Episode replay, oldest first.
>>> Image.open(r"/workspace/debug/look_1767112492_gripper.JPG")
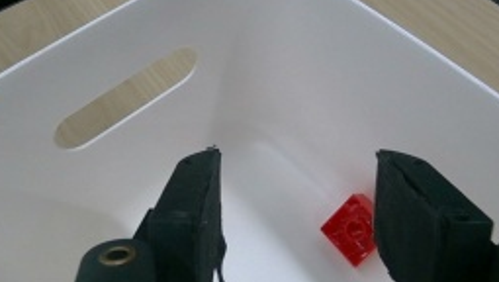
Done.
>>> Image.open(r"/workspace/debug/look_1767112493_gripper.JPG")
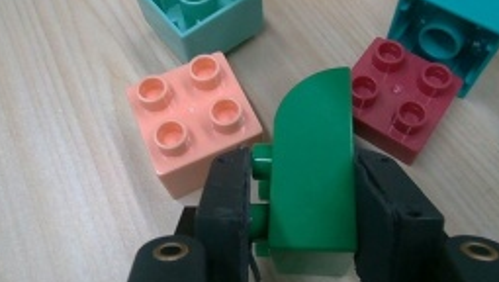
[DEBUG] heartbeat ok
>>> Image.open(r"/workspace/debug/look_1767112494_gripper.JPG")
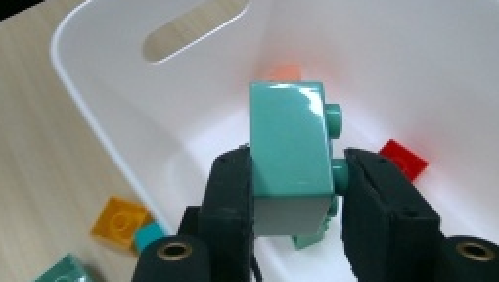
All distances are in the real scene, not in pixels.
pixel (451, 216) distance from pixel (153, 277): 28 cm
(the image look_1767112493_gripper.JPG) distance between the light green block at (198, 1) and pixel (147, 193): 7 cm
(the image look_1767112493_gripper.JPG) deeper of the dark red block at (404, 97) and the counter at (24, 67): the counter
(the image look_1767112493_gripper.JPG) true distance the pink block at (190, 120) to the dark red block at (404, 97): 7 cm
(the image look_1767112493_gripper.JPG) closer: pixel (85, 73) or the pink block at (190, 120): the pink block at (190, 120)
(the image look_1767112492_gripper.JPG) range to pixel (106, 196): 26 cm
